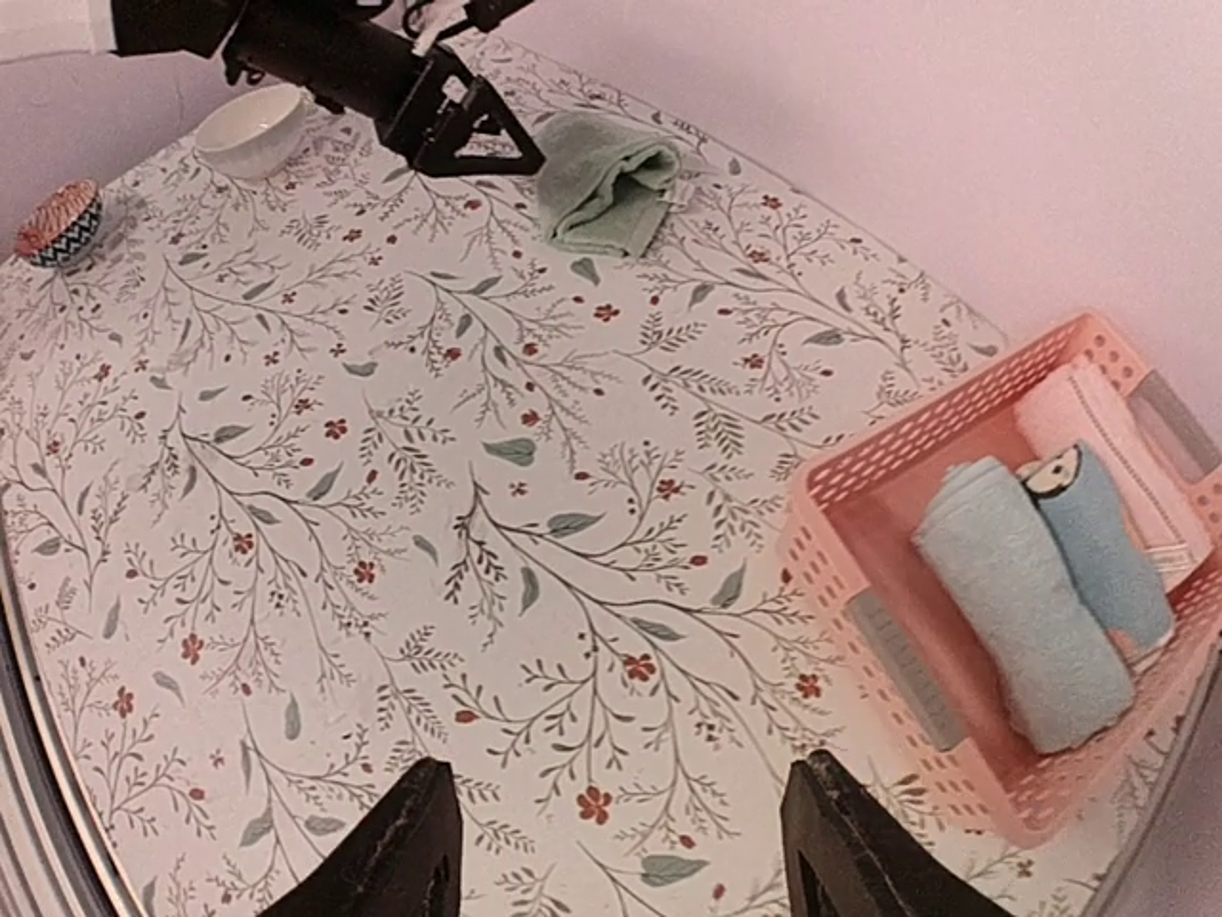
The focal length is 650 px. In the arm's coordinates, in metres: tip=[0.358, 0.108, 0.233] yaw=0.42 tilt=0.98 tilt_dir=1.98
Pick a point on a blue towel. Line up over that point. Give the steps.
Blue towel: at (1079, 501)
Where the gripper would land: (618, 800)
Error right in the image: about 0.257 m
Error up in the image: about 0.121 m
Image right, in the arm's axes = (cos(yaw), sin(yaw)) = (cos(0.42), sin(0.42)) = (0.913, 0.408)
Image up, in the arm's axes = (-sin(yaw), cos(yaw)) = (-0.408, 0.913)
Move = error right * image right + error up * image up = 0.257 * (0.913, 0.408) + 0.121 * (-0.408, 0.913) = (0.185, 0.215) m
Target = tip + move = (0.358, 0.108) + (0.185, 0.215) = (0.543, 0.323) m
Length of the move = sqrt(0.185^2 + 0.215^2) = 0.284 m
Lined up before moving (within 0.02 m)? 0.284 >= 0.02, so no
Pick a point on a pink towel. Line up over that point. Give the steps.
Pink towel: at (1075, 405)
Where the gripper would land: (618, 800)
Error right in the image: about 0.293 m
Error up in the image: about 0.191 m
Image right, in the arm's axes = (cos(yaw), sin(yaw)) = (cos(0.42), sin(0.42)) = (0.913, 0.408)
Image up, in the arm's axes = (-sin(yaw), cos(yaw)) = (-0.408, 0.913)
Move = error right * image right + error up * image up = 0.293 * (0.913, 0.408) + 0.191 * (-0.408, 0.913) = (0.190, 0.294) m
Target = tip + move = (0.358, 0.108) + (0.190, 0.294) = (0.548, 0.402) m
Length of the move = sqrt(0.190^2 + 0.294^2) = 0.350 m
Lined up before moving (within 0.02 m)? 0.350 >= 0.02, so no
